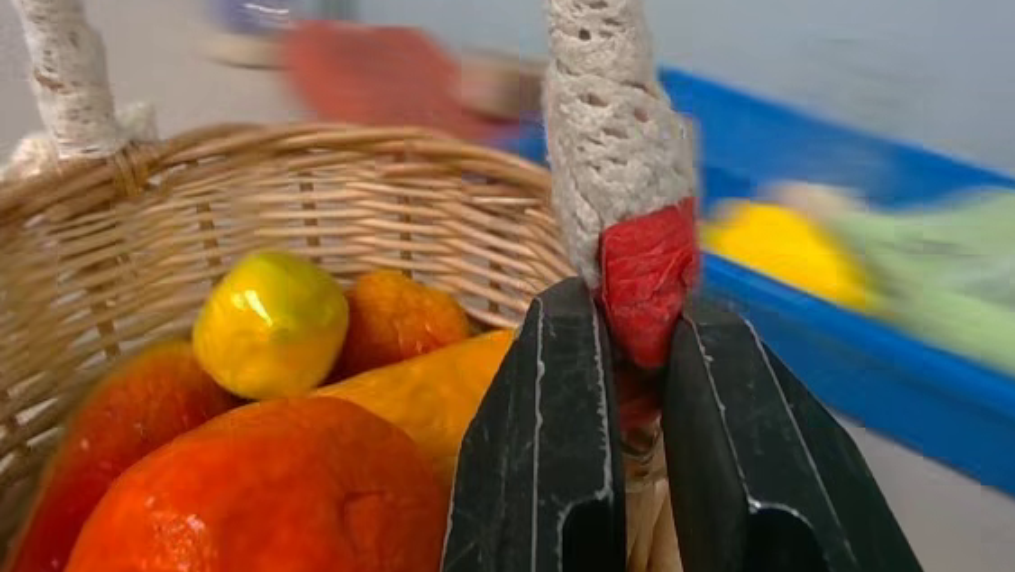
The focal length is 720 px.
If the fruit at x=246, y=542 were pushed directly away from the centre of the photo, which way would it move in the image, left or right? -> Left
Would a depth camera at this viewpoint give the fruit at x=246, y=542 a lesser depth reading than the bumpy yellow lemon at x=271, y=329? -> Yes
